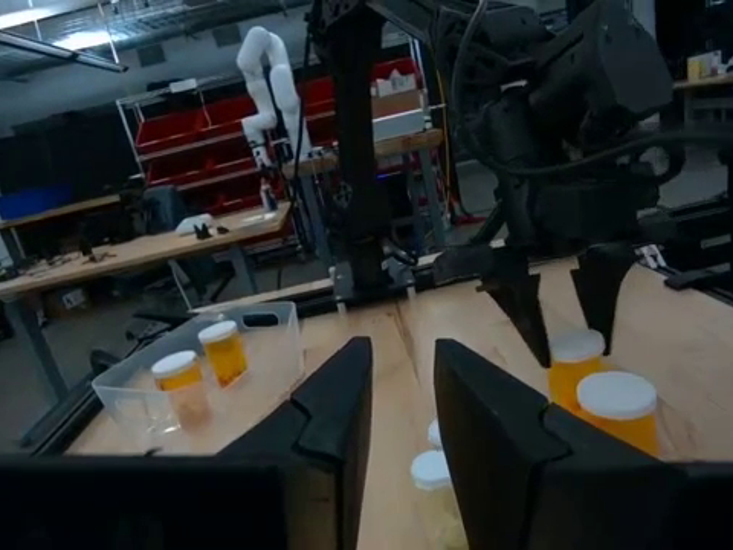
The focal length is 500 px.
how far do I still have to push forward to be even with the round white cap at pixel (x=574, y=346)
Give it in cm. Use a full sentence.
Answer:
Counting only the direction the gripper points, the round white cap at pixel (x=574, y=346) is ahead of the jaw tips by 23.9 cm.
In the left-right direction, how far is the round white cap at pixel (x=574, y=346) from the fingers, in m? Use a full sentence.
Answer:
To line the gripper up with the round white cap at pixel (x=574, y=346), it needs to move 0.147 m right.
